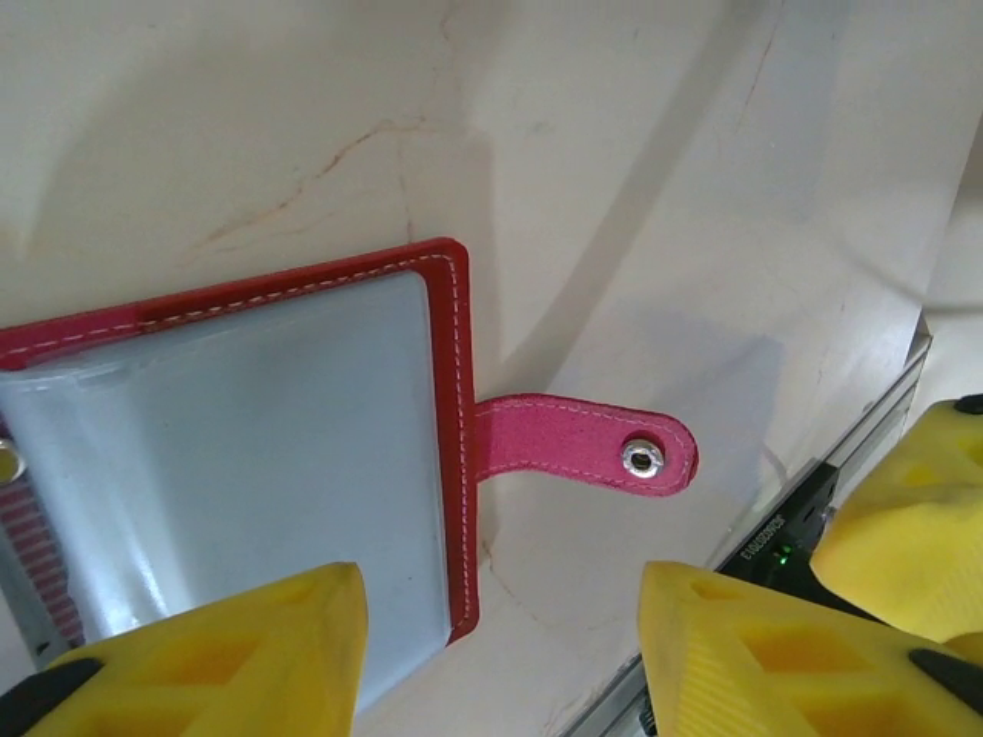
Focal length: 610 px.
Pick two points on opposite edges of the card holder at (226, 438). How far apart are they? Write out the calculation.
Physical size ≈ 11.2 cm
Opposite edges: (18, 552), (666, 417)
Size in pixels = √((666 - 18)² + (552 - 417)²) = 662 px
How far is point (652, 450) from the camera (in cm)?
13.0
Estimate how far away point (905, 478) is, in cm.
9.1
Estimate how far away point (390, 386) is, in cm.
10.8
